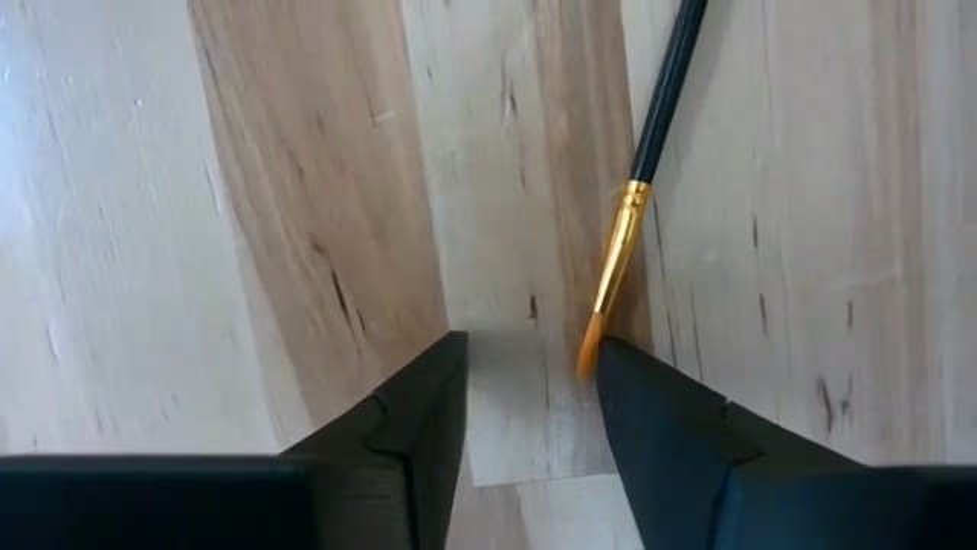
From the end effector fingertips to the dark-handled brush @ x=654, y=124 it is 5.5 centimeters.
